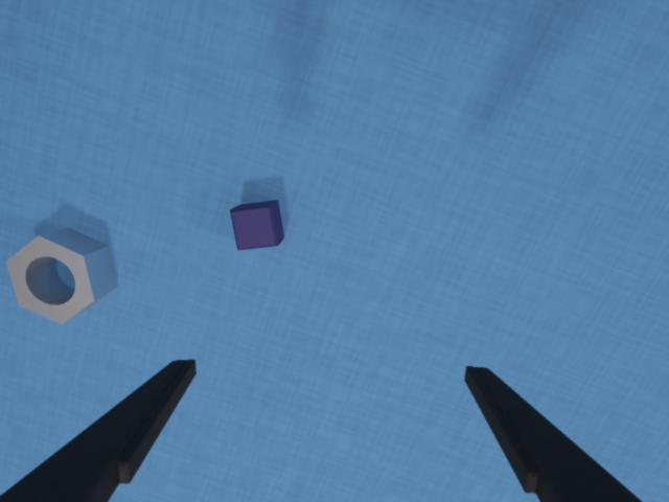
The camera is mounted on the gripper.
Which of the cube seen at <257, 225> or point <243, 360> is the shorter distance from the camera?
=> the cube seen at <257, 225>
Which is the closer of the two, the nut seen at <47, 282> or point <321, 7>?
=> point <321, 7>
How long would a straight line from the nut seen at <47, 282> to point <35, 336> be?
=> 41 mm
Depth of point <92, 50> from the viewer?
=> 184 mm
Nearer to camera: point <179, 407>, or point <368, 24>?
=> point <368, 24>
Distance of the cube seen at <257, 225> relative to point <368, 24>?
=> 100 mm
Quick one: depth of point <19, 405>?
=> 235 mm
